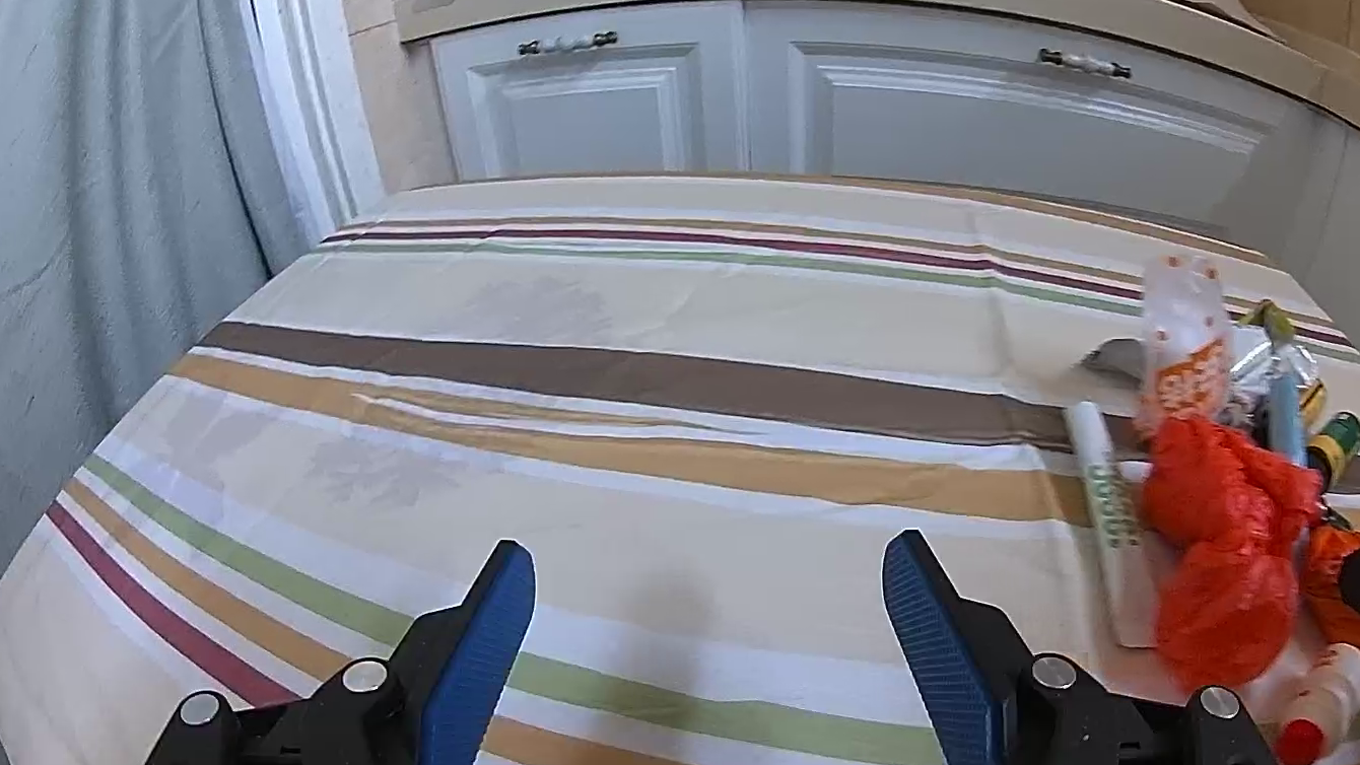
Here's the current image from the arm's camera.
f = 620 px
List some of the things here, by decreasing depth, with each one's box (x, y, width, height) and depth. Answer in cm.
clear plastic bag: [1137, 254, 95, 181], 18.1 cm
white tube: [1065, 401, 92, 247], 15.4 cm

